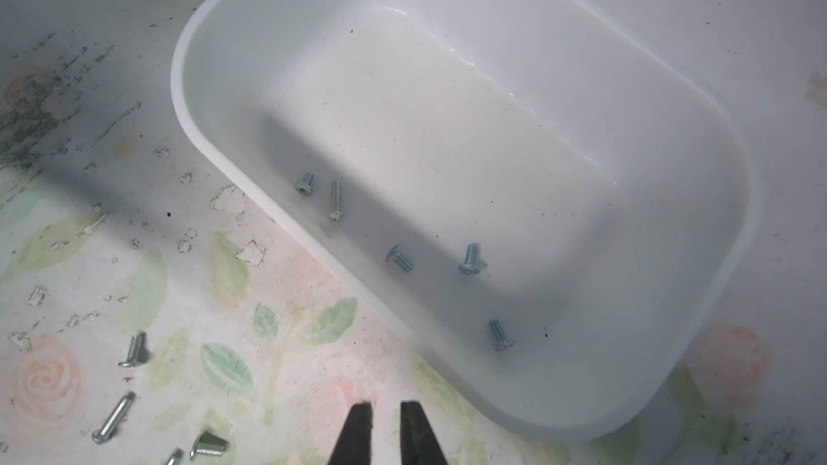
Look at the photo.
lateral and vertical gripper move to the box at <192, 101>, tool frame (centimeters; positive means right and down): -8, -7
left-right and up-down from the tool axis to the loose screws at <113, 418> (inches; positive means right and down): -6, 3
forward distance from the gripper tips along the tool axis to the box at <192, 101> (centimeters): 9
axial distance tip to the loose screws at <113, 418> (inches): 2
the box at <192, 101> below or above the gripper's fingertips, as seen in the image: above
